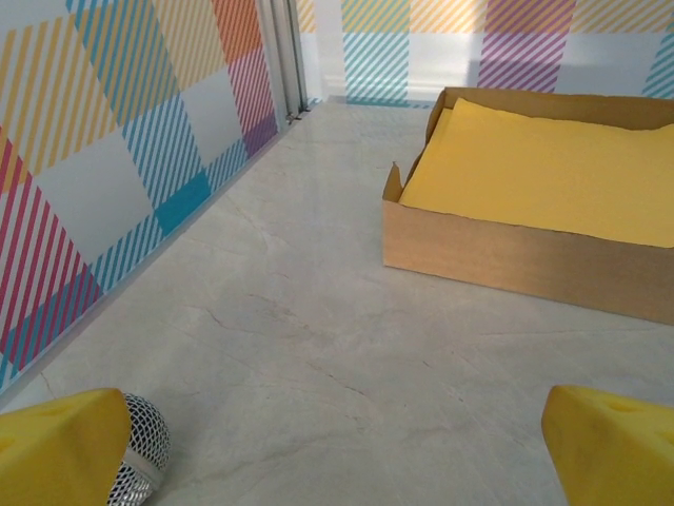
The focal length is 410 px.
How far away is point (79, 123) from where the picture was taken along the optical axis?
323mm

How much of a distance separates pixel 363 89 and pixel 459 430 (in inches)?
18.96

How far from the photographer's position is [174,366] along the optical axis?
0.821 feet

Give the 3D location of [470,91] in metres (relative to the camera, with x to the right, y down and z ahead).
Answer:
(0.134, -0.157, 0.396)

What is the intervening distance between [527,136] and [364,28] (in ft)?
0.898

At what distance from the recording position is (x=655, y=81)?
444 mm

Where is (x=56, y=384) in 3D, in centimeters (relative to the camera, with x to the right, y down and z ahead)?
(-16.5, 7.8, 24.6)

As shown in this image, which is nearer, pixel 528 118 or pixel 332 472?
pixel 332 472

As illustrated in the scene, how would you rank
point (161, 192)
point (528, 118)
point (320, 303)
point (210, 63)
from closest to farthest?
1. point (320, 303)
2. point (528, 118)
3. point (161, 192)
4. point (210, 63)

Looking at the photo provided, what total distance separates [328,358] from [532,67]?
0.435 meters

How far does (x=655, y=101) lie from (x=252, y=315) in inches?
14.64

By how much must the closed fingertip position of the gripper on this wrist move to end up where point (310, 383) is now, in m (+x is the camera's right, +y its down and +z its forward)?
(-0.013, 0.037, 0.140)

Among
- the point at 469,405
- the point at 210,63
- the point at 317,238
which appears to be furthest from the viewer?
the point at 210,63

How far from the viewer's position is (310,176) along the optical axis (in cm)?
41.1

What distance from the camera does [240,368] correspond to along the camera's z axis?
0.802 feet

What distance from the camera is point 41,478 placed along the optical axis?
6.7cm

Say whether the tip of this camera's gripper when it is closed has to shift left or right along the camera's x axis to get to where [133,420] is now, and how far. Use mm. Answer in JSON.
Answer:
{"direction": "left", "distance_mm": 85}

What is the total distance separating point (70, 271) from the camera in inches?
13.35

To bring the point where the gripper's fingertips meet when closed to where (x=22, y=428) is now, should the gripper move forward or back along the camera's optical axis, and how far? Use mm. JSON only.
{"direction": "back", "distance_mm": 21}

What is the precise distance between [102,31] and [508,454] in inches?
15.89

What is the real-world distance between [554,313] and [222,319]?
0.212 meters

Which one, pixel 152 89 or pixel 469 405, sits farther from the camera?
pixel 152 89

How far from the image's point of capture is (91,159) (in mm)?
338

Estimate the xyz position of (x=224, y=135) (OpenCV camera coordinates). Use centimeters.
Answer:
(-12.9, -14.4, 50.0)

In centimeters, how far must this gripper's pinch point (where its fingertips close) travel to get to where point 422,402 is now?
14.1

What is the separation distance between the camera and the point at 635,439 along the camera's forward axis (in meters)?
0.066

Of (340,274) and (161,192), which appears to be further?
(161,192)
